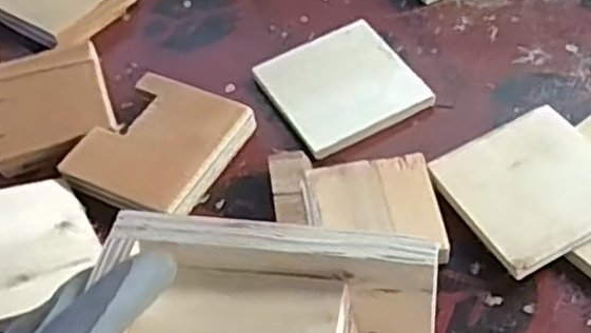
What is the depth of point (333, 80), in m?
0.48
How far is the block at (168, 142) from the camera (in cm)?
45.1
